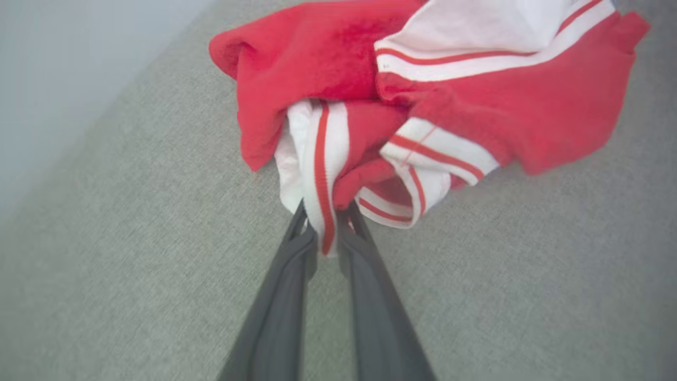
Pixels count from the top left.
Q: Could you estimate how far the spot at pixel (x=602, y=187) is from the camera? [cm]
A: 16.9
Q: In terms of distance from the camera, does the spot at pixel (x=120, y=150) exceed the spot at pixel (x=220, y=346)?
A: Yes.
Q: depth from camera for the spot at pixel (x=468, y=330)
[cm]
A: 15.0
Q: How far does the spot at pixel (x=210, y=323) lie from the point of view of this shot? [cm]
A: 16.2
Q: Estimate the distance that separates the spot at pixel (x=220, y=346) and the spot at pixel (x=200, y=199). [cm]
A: 9.8
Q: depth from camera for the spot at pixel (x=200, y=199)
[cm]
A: 18.8
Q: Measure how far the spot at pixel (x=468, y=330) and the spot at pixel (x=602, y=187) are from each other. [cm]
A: 13.6
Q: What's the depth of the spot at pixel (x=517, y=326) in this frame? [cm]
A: 15.0
